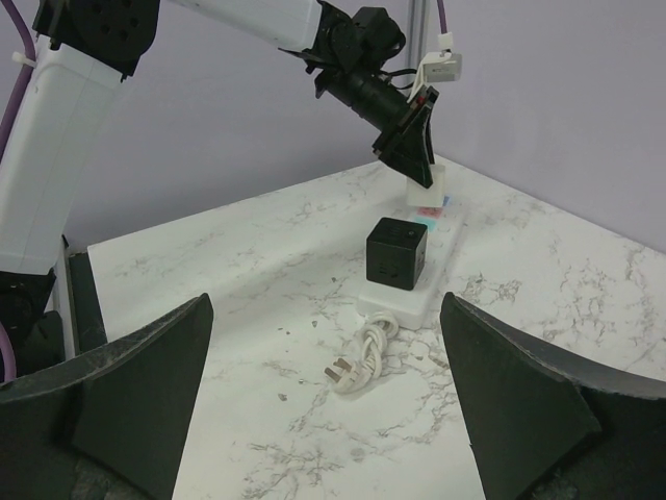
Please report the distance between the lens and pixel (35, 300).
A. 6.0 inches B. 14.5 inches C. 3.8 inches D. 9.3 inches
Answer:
B
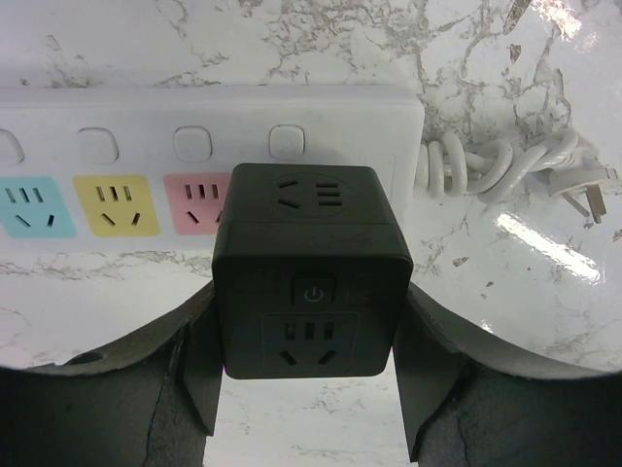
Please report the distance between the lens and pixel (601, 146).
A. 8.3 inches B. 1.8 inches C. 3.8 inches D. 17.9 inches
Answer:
A
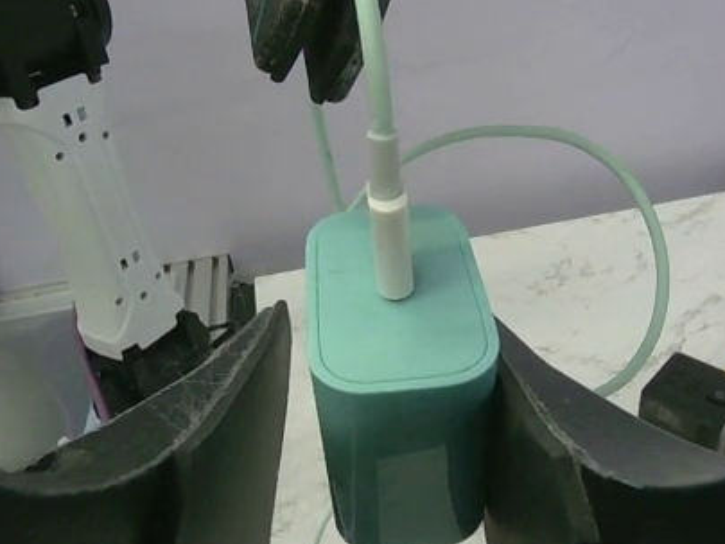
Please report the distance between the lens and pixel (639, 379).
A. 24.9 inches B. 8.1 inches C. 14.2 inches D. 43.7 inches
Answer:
A
